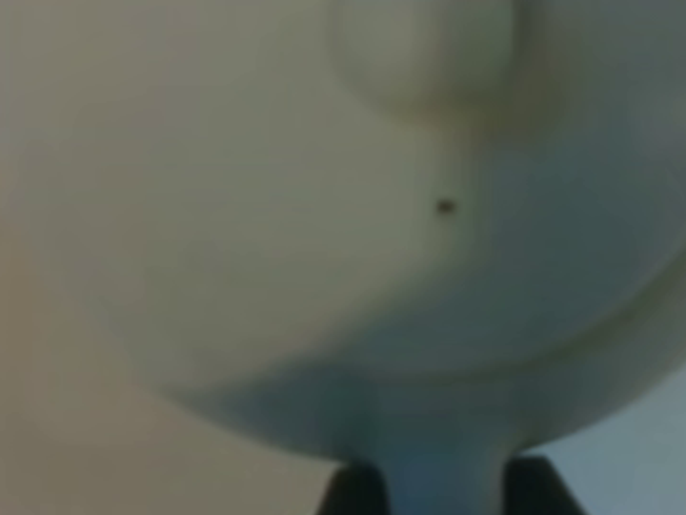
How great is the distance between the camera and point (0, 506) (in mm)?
253

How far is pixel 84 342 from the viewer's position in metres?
0.246

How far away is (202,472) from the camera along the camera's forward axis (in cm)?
26.0

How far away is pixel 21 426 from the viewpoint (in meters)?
0.249

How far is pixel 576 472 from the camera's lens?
11.55 inches

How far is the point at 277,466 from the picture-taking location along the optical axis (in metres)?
0.263

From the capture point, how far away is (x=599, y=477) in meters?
0.295

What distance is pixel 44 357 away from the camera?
0.805ft

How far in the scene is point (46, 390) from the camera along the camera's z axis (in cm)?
24.7
